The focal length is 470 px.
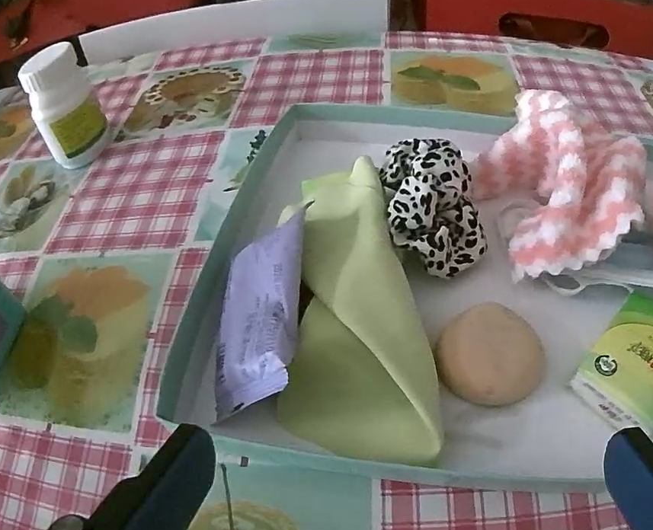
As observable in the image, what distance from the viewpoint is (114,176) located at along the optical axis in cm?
35.3

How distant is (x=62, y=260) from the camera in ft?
0.976

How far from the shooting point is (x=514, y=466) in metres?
0.178

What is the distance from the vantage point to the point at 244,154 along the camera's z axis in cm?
34.4

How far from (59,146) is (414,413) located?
0.353 meters

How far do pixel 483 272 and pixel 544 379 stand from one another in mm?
69

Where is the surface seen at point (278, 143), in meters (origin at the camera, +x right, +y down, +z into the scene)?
(-0.034, -0.082, 0.312)

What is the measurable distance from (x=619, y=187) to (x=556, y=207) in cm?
3.9

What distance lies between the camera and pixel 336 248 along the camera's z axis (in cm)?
22.5

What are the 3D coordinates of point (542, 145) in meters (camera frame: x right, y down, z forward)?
(0.118, -0.069, 0.236)

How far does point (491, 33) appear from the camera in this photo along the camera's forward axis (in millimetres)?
499

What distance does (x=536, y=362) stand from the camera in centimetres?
19.5

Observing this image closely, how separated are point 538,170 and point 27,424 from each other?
0.339 metres

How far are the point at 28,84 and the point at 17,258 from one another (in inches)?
5.32

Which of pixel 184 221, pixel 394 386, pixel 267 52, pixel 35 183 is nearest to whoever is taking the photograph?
pixel 394 386

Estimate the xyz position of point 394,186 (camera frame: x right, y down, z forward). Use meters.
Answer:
(0.036, -0.043, 0.251)

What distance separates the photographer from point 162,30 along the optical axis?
1.667 feet

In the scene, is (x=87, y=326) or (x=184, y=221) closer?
(x=87, y=326)

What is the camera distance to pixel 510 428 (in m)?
0.189

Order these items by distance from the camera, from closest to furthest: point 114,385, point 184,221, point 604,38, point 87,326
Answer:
1. point 114,385
2. point 87,326
3. point 184,221
4. point 604,38

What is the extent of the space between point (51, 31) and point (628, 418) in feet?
2.560

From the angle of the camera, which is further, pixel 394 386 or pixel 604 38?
pixel 604 38

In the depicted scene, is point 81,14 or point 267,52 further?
point 81,14
